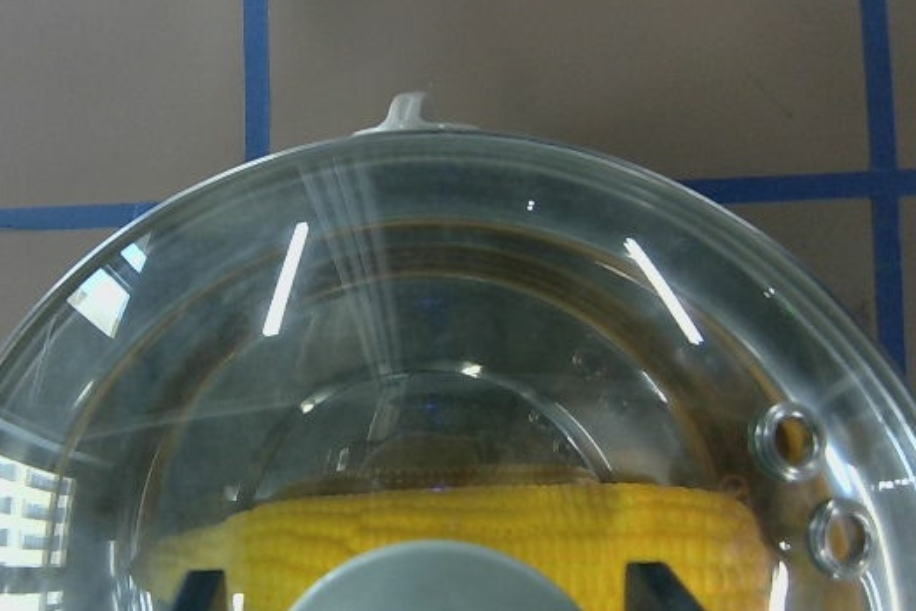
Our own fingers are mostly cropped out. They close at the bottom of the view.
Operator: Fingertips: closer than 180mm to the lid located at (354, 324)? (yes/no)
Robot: Yes.
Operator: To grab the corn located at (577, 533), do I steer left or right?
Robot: Right.
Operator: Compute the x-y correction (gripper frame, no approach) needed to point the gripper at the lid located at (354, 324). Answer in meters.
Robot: 0.014m to the left; 0.043m up.
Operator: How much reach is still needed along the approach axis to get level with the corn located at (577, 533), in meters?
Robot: 0.056m.
